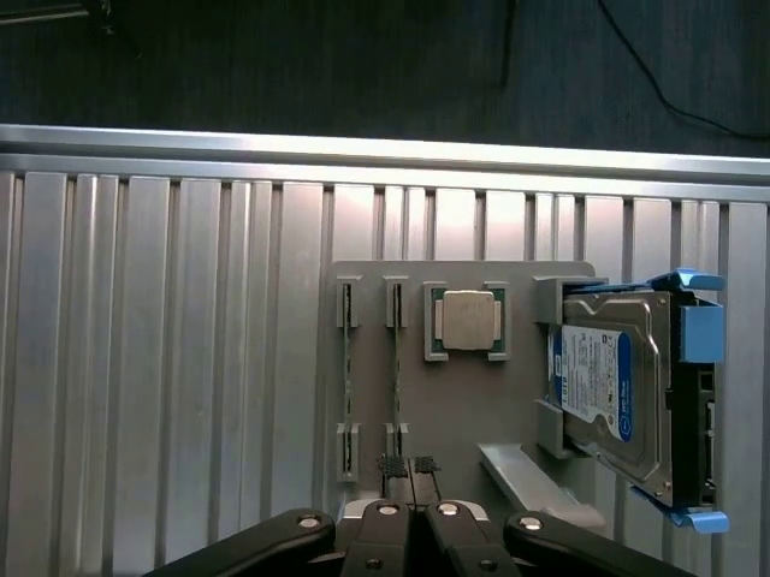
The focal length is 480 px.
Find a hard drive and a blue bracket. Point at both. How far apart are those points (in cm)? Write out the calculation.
Hard drive: at (634, 403), depth ~ 24.3 cm
Blue bracket: at (706, 522), depth ~ 20.6 cm
Difference across the image ~ 4.6 cm
Depth difference = 24.3 - 20.6 = 3.7 cm
Straight-line distance = sqrt(difference across the image**2 + depth difference**2) = sqrt(4.6**2 + 3.7**2) = 5.9 cm
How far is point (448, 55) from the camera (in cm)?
126.1
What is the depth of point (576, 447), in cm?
32.4
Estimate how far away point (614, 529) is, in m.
0.373
